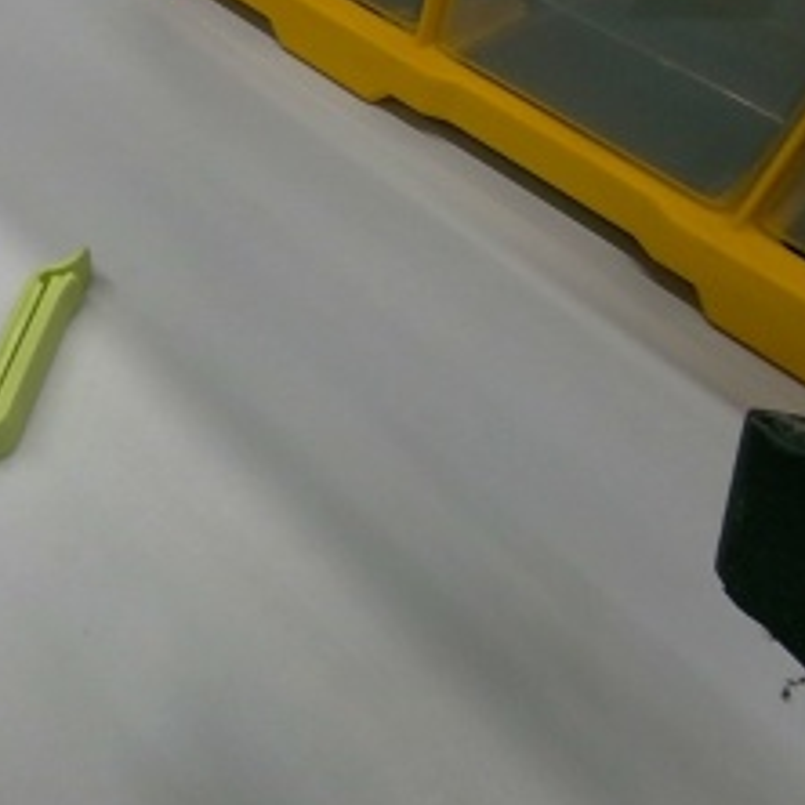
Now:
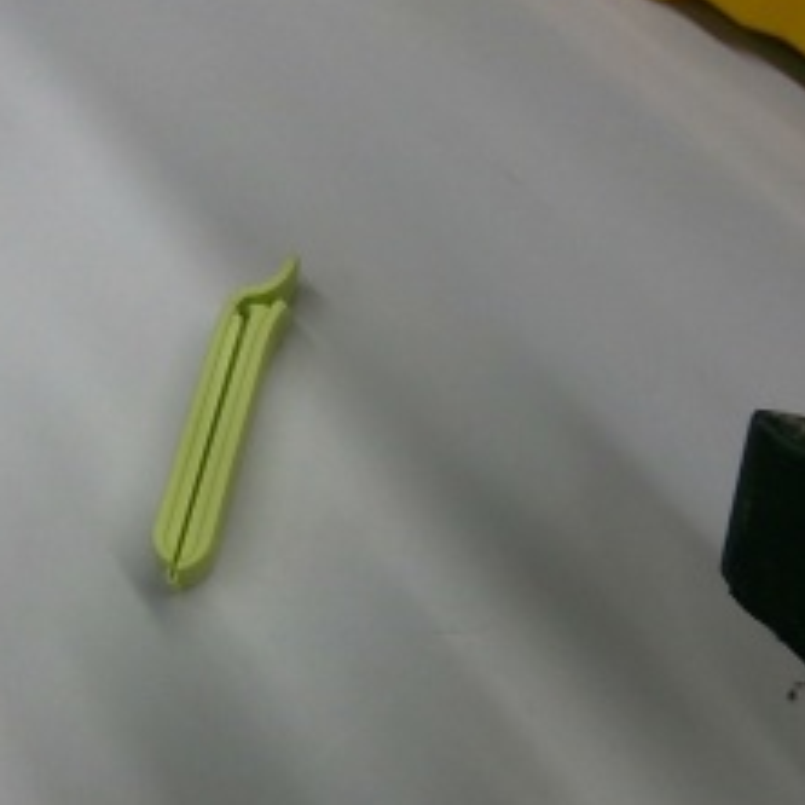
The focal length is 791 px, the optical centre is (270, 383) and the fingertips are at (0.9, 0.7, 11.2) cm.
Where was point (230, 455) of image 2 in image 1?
[27, 362]
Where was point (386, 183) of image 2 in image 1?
[162, 210]
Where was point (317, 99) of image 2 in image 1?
[113, 158]
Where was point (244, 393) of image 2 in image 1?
[40, 327]
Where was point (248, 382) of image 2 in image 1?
[43, 320]
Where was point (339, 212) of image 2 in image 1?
[125, 228]
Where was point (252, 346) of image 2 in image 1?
[49, 300]
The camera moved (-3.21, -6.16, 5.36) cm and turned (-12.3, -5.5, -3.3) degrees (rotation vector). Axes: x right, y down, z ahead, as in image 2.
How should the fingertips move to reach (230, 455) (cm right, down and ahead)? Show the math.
Match in image 1: (27, 362)
Lens distortion: small
With the camera's turn undone = (27, 362) rotated by (12.3, 5.5, 3.3) degrees = (109, 179)
Disparity in y = 179 - 455 = -276 px
Pixels from centre = 179 - 383 = -204 px
Depth = (focal length * move down - pixels from centre * move ahead) / disparity = (791 * (-6.16) - (-204) * 5.36) / (-276) = (-4872.56 - (-1093.44)) / (-276) = -3779.12 / (-276) = 13.7 cm
Right of the camera = (x - centre x) * depth / focal length = (230 - 270) * 13.7 / 791 = -0.7 cm
Down from the camera = (y - centre y) * depth / focal length = (455 - 383) * 13.7 / 791 = 1.2 cm
Offset = (right, down, depth) - fingertips = (-0.7, 1.2, 13.7) - (0.9, 0.7, 11.2) = (-1.6, 0.5, 2.5) cm
Between the fingers? no
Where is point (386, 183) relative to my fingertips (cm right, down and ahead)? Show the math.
Match in image 1: (162, 210)
Lens distortion: small
With the camera's turn undone = (162, 210) rotated by (12.3, 5.5, 3.3) degrees = (250, 18)
Disparity in y = 18 - 183 = -165 px
Pixels from centre = 18 - 383 = -365 px
Depth = (focal length * move down - pixels from centre * move ahead) / disparity = (791 * (-6.16) - (-365) * 5.36) / (-165) = (-4872.56 - (-1956.4)) / (-165) = -2916.16 / (-165) = 17.7 cm
Right of the camera = (x - centre x) * depth / focal length = (386 - 270) * 17.7 / 791 = 2.6 cm
Down from the camera = (y - centre y) * depth / focal length = (183 - 383) * 17.7 / 791 = -4.5 cm
Offset = (right, down, depth) - fingertips = (2.6, -4.5, 17.7) - (0.9, 0.7, 11.2) = (1.7, -5.2, 6.5) cm
Between the fingers? no
